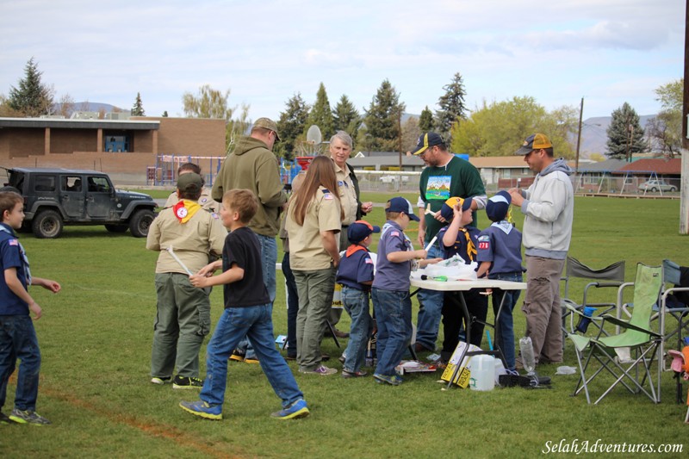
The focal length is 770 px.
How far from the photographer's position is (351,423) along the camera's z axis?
555 cm

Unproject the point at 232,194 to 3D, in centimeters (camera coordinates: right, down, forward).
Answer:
(-82, -26, 559)

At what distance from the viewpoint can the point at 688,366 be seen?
5.59 m

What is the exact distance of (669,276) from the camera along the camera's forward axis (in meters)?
7.03

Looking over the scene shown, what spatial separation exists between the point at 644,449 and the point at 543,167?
3048 millimetres

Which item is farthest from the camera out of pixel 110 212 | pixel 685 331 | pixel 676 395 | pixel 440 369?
pixel 110 212

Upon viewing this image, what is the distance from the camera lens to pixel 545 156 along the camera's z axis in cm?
721

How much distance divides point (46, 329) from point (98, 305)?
1.87m

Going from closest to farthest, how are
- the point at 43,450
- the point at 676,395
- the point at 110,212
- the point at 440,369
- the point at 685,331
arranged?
the point at 43,450 → the point at 676,395 → the point at 440,369 → the point at 685,331 → the point at 110,212

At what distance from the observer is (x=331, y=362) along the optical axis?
7.64 meters

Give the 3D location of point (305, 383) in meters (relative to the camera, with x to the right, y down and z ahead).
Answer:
(-0.34, 1.35, 6.73)

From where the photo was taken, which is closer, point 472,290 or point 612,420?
point 612,420

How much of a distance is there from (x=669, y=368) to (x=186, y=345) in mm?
4497

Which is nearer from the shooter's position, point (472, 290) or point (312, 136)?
point (472, 290)

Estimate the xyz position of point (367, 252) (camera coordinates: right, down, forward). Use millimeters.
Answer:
(209, 213, 7012)

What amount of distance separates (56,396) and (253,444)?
2020 mm

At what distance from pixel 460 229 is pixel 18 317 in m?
4.23

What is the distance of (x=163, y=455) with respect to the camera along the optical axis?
4840mm

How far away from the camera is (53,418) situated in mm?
5566

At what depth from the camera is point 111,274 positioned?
14461 mm

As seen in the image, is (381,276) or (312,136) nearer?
(381,276)

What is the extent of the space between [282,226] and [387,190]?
1873 inches

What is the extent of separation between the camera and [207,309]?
6465mm
